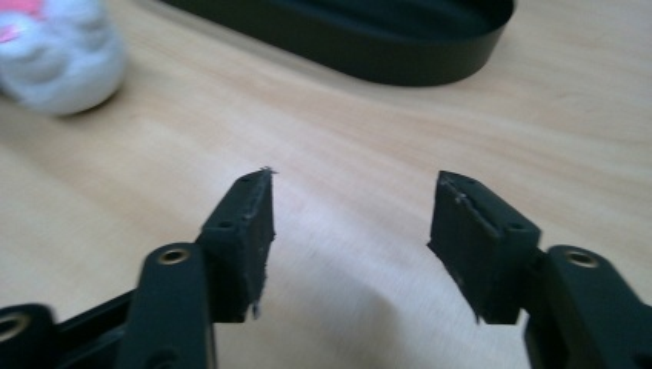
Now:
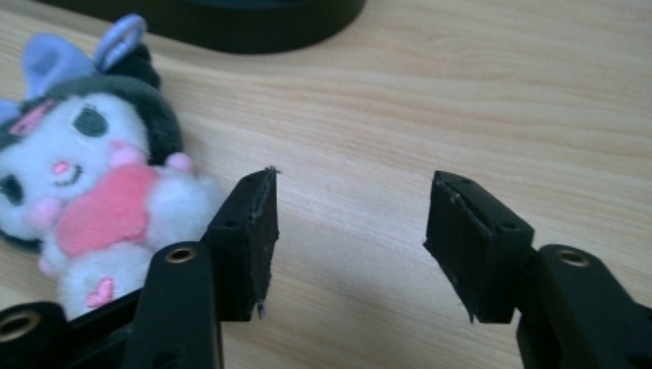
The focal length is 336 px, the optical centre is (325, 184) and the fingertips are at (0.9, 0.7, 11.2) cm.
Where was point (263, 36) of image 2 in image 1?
[403, 68]
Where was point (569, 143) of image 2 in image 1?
out of view
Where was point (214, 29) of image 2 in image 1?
[356, 55]
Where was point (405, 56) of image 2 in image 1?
[536, 108]
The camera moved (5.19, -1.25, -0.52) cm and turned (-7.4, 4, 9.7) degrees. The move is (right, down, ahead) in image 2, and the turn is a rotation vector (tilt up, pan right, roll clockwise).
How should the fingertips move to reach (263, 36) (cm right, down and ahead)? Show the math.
In image 1: (403, 68)
Lens distortion: small
Without the rotation = (403, 68) rotated by (7.4, -4, -9.7) degrees = (357, 8)
Disparity in x = 357 - 263 = 94 px
Pixels from centre = 357 - 325 = 32 px
Depth = (focal length * move right - pixels from centre * move ahead) / disparity = (336 * 5.19 - 32 * (-0.52)) / 94 = (1743.84 - (-16.64)) / 94 = 1760.48 / 94 = 18.7 cm
Right of the camera = (x - centre x) * depth / focal length = (263 - 325) * 18.7 / 336 = -3.5 cm
Down from the camera = (y - centre y) * depth / focal length = (36 - 184) * 18.7 / 336 = -8.2 cm
From the fingertips = (right, down, depth) - fingertips = (-3.5, -8.2, 18.7) - (0.9, 0.7, 11.2) = (-4.4, -8.9, 7.5) cm
Between the fingers? no
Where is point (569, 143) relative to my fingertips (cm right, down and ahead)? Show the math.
In image 1: out of view, so can't triangulate
Depth by eye ≈ 17.3 cm
Right of the camera = (x - centre x) * depth / focal length = (569 - 325) * 17.3 / 336 = 12.6 cm
Down from the camera = (y - centre y) * depth / focal length = (143 - 184) * 17.3 / 336 = -2.1 cm
From the fingertips = (right, down, depth) - fingertips = (12.6, -2.1, 17.3) - (0.9, 0.7, 11.2) = (11.7, -2.8, 6.1) cm
Between the fingers? no
